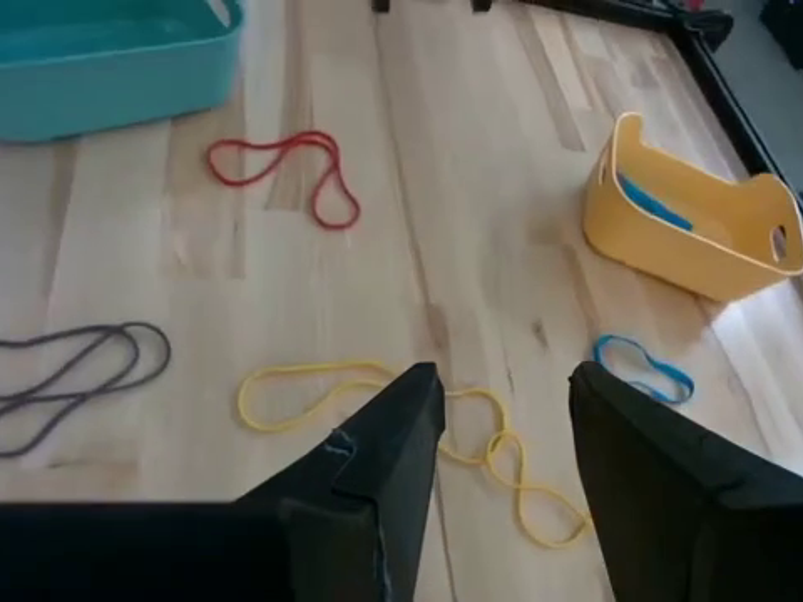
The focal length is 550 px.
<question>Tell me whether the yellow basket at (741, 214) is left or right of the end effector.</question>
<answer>right</answer>
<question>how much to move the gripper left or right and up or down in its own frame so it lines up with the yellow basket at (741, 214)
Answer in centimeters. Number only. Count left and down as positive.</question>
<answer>[-21.2, 3.6]</answer>
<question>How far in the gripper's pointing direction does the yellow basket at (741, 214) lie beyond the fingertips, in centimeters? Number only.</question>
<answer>33.3</answer>
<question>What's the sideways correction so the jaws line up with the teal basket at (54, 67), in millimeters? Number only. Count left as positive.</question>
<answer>207</answer>
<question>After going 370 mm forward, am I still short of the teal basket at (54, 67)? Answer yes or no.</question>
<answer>no</answer>
